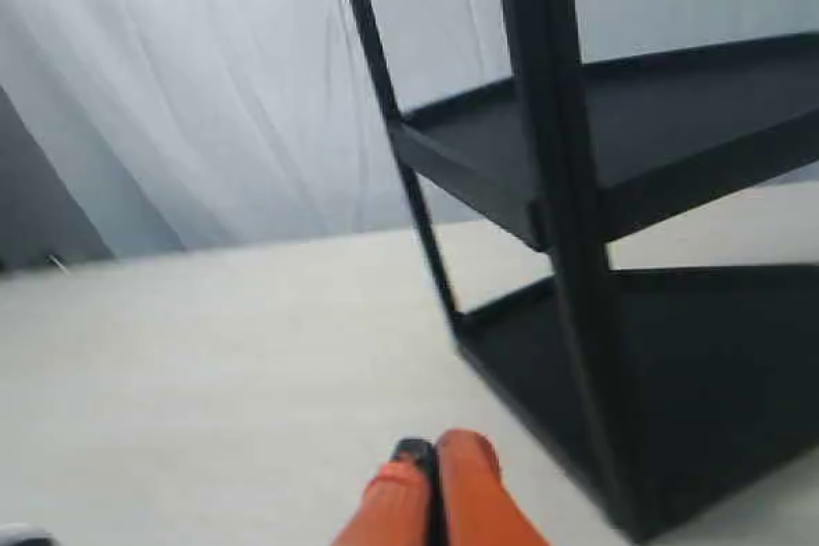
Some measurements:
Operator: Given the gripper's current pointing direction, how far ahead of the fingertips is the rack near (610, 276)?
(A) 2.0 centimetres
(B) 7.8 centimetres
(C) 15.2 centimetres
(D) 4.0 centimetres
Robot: C
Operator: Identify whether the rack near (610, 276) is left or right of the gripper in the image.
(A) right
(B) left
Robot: A
